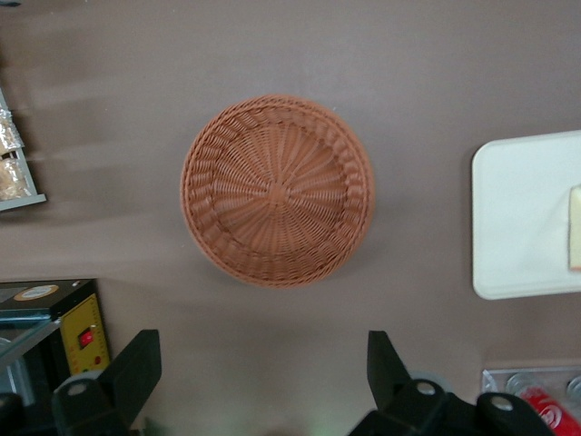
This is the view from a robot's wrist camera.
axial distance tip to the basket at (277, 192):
41.8 cm
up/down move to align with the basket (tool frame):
up 3.3 cm
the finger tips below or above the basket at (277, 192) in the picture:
below
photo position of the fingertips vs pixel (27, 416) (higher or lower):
higher
